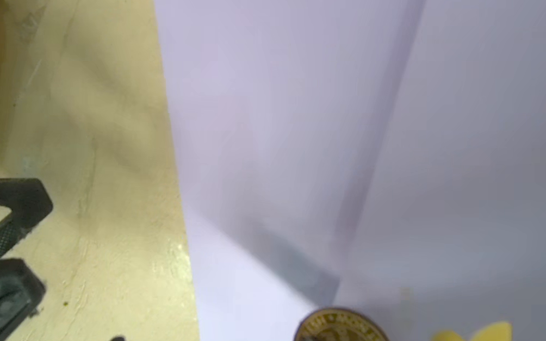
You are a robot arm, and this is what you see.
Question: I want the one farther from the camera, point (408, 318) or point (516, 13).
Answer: point (408, 318)

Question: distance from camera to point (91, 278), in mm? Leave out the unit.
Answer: 171

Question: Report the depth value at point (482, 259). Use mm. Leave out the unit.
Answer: 97

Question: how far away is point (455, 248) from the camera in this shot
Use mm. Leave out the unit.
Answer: 99

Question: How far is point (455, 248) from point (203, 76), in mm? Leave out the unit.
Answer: 85

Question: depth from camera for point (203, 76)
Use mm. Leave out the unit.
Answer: 122

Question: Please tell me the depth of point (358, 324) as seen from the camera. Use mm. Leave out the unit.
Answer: 112

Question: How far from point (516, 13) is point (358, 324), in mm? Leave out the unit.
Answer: 81

